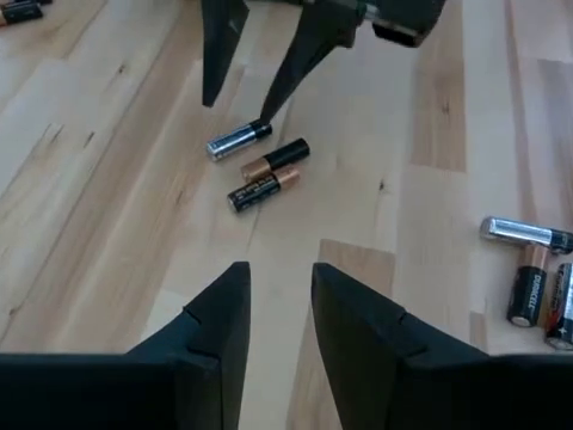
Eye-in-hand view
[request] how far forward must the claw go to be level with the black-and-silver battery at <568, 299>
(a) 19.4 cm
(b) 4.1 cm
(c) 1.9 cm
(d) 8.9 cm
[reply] (d)
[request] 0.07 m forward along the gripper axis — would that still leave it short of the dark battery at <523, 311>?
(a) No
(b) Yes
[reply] (b)
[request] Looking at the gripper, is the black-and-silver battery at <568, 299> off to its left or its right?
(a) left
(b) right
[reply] (b)
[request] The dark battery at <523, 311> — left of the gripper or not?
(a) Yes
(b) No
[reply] (b)
